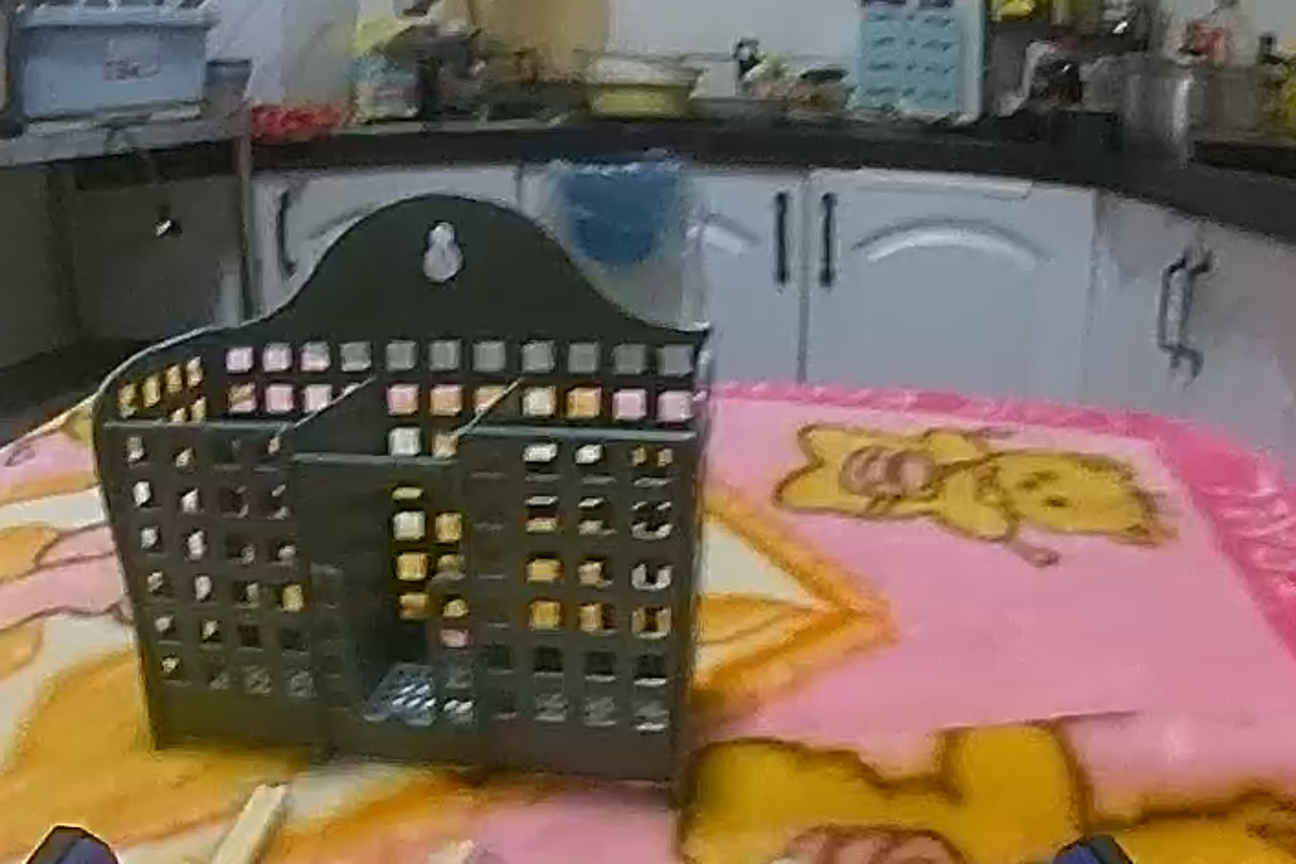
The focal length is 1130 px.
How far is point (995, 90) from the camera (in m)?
1.782
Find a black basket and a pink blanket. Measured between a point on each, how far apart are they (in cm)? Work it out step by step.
Black basket: at (506, 559), depth ≈ 30.1 cm
Pink blanket: at (986, 633), depth ≈ 41.0 cm
Difference in the image plane ≈ 17.6 cm
Depth difference = 41.0 − 30.1 = 10.9 cm
Total distance = √(difference in the image plane² + depth difference²) = √(17.6² + 10.9²) = 20.7 cm
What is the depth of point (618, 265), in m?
1.530
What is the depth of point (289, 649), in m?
0.326
